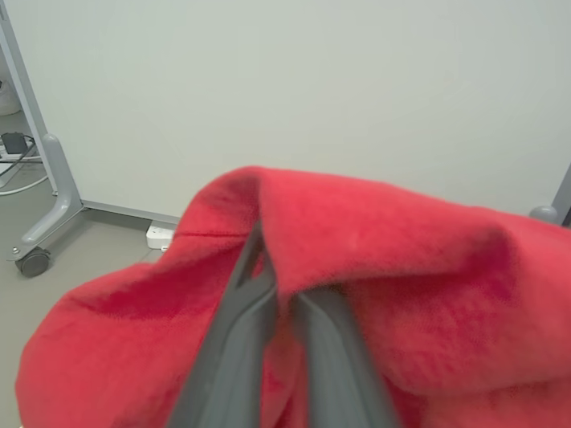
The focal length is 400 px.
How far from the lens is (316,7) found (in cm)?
54.4

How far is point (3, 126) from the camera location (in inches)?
56.66

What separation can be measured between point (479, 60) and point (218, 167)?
0.468 m

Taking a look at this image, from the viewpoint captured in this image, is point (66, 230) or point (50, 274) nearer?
point (50, 274)

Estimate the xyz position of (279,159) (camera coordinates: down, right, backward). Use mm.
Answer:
(-98, -12, -702)

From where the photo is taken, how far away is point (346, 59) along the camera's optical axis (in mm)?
573

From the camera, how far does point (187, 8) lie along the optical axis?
595 millimetres

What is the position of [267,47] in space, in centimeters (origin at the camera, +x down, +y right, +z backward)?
(-25.4, -2.9, -59.6)

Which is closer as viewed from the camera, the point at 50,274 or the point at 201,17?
the point at 201,17

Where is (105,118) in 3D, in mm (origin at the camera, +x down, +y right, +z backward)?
(-187, -352, -764)

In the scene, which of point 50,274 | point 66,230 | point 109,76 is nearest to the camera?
point 109,76

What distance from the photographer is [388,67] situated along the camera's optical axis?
0.564m

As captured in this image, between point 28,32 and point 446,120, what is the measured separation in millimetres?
743

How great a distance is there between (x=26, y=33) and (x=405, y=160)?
715mm

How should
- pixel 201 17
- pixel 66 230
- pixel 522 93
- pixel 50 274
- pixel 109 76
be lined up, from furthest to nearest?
1. pixel 66 230
2. pixel 50 274
3. pixel 109 76
4. pixel 201 17
5. pixel 522 93

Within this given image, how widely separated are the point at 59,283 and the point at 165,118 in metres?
0.411

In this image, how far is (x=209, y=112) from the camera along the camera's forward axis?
0.690 meters

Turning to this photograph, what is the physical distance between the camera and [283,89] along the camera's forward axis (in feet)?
2.057

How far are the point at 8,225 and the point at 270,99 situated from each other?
769 mm

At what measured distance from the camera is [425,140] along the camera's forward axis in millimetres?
611

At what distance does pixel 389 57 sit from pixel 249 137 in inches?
10.63

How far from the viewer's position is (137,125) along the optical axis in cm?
75.0

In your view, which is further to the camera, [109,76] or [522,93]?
[109,76]
